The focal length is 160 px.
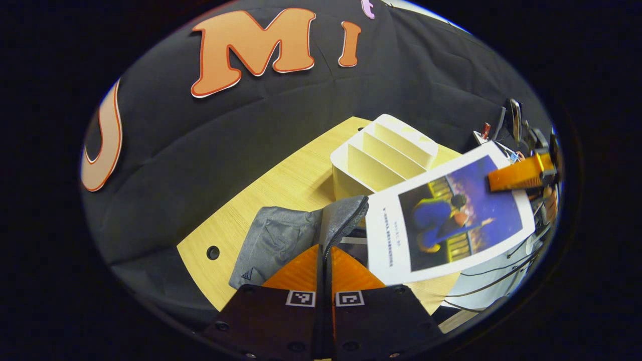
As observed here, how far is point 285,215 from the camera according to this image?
0.427m

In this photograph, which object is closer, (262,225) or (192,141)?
(192,141)

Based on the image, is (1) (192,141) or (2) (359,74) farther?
(2) (359,74)

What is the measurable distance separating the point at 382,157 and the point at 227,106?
466 mm

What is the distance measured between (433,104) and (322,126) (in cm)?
99.6

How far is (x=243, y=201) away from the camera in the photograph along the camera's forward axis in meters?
0.511

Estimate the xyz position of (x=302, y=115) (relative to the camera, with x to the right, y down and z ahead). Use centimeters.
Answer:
(-6.7, -29.2, 55.4)

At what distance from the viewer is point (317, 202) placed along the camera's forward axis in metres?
0.500

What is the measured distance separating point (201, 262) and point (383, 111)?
1362mm

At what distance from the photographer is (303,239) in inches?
14.84

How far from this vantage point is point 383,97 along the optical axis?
33.88 inches

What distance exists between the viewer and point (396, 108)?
936 mm

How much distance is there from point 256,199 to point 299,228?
216mm

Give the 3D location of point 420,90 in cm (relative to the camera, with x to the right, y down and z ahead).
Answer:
(70.5, -74.6, 78.3)

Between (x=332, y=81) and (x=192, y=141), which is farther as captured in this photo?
(x=332, y=81)

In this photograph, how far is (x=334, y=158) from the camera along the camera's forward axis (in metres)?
0.368

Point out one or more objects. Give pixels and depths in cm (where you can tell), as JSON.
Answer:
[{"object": "white-bordered cover", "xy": [447, 220]}, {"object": "slotted cream plastic bookshelf", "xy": [381, 155], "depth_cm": 46.0}, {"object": "soft heathered-grey fabric schoolbag", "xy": [281, 235], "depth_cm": 38.5}]

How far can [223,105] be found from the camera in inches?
11.50
